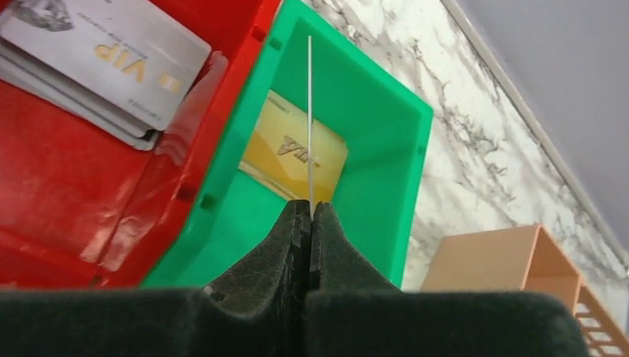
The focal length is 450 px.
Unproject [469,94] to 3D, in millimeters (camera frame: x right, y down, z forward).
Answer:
(162, -88, 456)

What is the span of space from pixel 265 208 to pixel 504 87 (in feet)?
1.153

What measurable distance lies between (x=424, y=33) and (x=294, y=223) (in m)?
0.369

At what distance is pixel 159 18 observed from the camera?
0.251 metres

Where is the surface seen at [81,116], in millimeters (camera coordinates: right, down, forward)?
(-119, -32, 230)

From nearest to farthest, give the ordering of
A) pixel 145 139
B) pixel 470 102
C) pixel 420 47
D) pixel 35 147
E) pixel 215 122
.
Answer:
1. pixel 215 122
2. pixel 35 147
3. pixel 145 139
4. pixel 420 47
5. pixel 470 102

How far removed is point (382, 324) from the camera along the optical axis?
0.032m

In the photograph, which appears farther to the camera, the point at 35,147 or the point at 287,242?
the point at 35,147

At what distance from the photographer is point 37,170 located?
0.219 m

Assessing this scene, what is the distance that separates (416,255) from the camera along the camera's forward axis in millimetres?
364

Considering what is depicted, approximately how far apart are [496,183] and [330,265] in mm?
407

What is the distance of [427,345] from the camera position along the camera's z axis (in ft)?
0.102

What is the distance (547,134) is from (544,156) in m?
0.038

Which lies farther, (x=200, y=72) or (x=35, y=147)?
(x=200, y=72)

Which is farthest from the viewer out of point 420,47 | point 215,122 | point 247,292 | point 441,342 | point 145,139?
point 420,47

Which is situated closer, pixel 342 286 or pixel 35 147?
pixel 342 286

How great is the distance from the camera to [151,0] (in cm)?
24.9

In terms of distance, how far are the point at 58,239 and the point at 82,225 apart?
0.012 m

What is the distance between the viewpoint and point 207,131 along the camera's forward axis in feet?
0.638

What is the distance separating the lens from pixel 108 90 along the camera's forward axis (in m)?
0.227

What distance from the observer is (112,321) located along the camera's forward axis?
33 millimetres

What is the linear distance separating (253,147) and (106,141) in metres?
0.085

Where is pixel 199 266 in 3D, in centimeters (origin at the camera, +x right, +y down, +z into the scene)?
(-6.4, 4.9, 25.4)
